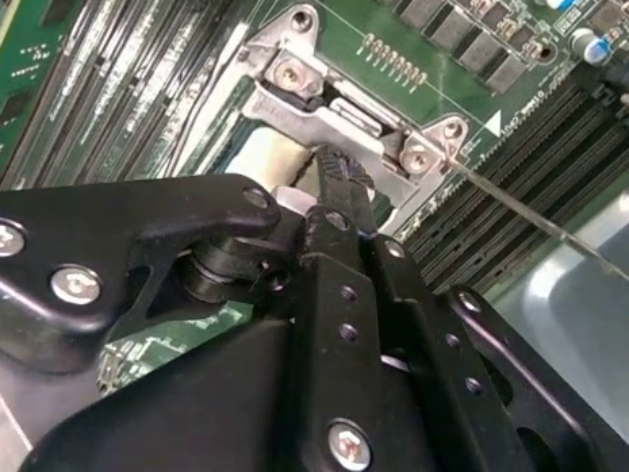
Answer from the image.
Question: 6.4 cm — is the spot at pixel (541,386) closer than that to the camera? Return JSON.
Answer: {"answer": false}

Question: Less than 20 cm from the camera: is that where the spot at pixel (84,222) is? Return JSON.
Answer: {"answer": true}

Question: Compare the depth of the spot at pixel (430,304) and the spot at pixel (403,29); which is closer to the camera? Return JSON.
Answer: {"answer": "spot at pixel (430,304)"}

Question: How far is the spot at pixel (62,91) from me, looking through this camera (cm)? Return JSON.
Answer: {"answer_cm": 14.6}

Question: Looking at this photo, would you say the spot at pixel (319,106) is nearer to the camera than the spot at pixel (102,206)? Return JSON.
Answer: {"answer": false}

